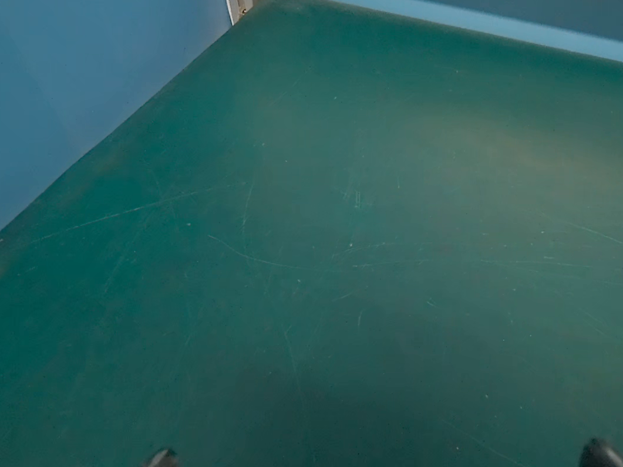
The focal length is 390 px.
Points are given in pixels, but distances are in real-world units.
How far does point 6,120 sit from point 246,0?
0.23 m

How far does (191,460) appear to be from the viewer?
0.523ft

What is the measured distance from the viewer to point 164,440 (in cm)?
16.5

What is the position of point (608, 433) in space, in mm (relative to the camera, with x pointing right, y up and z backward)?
(124, -78, -145)

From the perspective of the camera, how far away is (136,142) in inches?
10.82

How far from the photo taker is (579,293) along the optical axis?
0.18m

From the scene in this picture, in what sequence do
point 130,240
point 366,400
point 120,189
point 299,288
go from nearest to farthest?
point 366,400 → point 299,288 → point 130,240 → point 120,189

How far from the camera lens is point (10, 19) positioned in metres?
0.27

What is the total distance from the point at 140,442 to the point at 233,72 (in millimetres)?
247

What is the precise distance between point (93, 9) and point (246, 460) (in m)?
0.30

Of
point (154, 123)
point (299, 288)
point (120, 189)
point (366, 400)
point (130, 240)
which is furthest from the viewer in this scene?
point (154, 123)

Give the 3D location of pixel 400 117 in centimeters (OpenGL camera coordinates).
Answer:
(6.6, 7.7, -27.8)

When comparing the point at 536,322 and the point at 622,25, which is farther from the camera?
the point at 622,25

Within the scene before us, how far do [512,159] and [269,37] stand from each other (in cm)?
22.9

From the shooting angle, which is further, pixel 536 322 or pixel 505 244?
pixel 505 244

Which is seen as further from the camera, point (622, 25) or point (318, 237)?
point (622, 25)

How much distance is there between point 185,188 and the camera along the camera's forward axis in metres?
0.25

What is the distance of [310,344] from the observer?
0.18 m

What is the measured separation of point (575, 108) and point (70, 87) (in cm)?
36.7

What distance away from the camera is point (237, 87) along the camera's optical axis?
309 mm

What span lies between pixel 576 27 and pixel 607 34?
2.6 centimetres

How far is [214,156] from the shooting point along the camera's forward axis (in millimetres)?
262

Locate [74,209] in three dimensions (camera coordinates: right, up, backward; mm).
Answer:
(-126, 12, -242)
